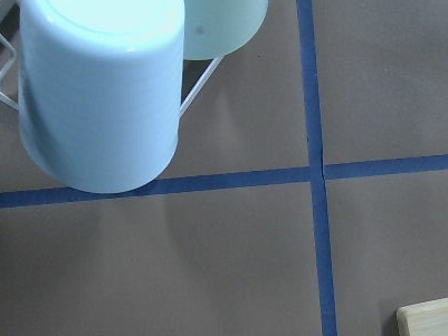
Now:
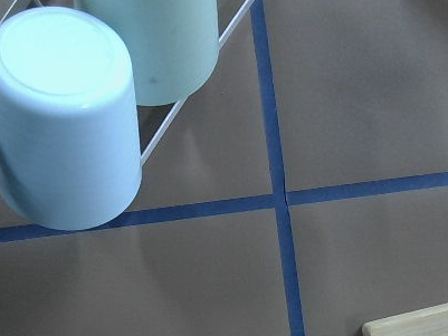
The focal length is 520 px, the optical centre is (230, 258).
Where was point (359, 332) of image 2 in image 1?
[393, 316]
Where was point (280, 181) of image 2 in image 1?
[318, 153]
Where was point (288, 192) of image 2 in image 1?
[326, 165]
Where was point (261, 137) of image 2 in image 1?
[300, 105]
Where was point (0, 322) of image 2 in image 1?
[14, 291]
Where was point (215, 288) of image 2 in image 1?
[243, 264]
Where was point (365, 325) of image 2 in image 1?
[401, 309]
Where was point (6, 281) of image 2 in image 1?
[21, 249]
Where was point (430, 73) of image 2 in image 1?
out of view
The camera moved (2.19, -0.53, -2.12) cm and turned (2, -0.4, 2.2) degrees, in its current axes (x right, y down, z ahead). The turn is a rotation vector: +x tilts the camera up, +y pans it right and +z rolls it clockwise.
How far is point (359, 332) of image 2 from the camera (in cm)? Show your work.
In image 1: (393, 316)
Lens distortion: small
With the camera's turn undone = (393, 316) rotated by (-2, 0.4, -2.2) degrees = (400, 328)
Disparity in x = 400 − 359 = 41 px
Pixels from centre = 400 − 230 = 170 px
Depth = (focal length × move right − pixels from centre × move ahead) ÷ disparity = (520 × 2.19 − 170 × (-2.12)) ÷ 41 = (1138.8 − (-360.4)) ÷ 41 = 1499.2 ÷ 41 = 36.6 cm
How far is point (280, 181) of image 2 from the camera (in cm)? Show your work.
In image 1: (318, 153)
Lens distortion: small
With the camera's turn undone = (318, 153) rotated by (-2, 0.4, -2.2) degrees = (317, 168)
Disparity in x = 317 − 280 = 37 px
Pixels from centre = 317 − 230 = 87 px
Depth = (focal length × move right − pixels from centre × move ahead) ÷ disparity = (520 × 2.19 − 87 × (-2.12)) ÷ 37 = (1138.8 − (-184.44)) ÷ 37 = 1323.24 ÷ 37 = 35.8 cm
